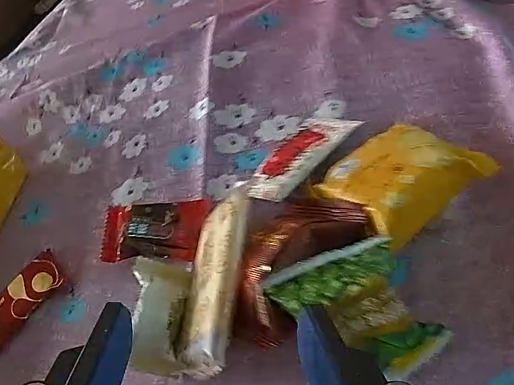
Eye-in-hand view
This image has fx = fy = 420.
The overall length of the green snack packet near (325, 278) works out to 0.050 m.
